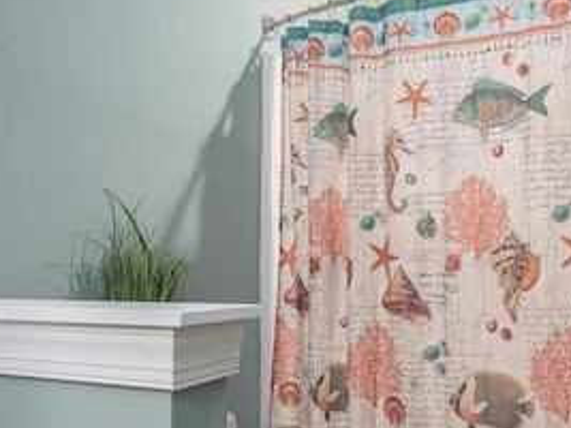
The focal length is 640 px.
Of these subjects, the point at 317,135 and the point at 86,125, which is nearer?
the point at 86,125

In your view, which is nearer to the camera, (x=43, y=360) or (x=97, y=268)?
(x=43, y=360)

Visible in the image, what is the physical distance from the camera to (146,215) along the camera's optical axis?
1698mm

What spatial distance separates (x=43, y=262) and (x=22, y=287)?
2.9 inches

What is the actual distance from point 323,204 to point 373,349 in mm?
478

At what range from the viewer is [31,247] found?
1380mm

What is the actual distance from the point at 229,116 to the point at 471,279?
0.90m

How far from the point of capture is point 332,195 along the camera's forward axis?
2.01 meters

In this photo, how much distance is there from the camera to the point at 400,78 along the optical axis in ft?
6.32

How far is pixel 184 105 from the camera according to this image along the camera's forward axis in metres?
1.88

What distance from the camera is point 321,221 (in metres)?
2.01

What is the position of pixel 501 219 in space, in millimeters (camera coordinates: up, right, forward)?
(-18, 600, 1730)

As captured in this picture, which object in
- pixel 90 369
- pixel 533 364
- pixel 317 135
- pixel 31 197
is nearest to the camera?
pixel 90 369

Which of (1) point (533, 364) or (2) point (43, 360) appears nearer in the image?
(2) point (43, 360)

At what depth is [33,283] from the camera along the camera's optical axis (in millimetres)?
1380

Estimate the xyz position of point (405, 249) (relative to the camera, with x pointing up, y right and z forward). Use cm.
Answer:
(-11, 36, 186)

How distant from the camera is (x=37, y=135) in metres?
1.42

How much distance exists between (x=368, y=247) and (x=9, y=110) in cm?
102

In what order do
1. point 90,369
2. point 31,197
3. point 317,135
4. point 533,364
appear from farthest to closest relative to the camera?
point 317,135 → point 533,364 → point 31,197 → point 90,369

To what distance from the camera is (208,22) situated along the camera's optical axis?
1.98 meters

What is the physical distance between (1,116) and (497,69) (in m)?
1.24

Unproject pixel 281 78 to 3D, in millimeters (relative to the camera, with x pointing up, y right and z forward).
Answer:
(435, -4, 2172)

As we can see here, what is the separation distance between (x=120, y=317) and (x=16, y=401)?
0.25m
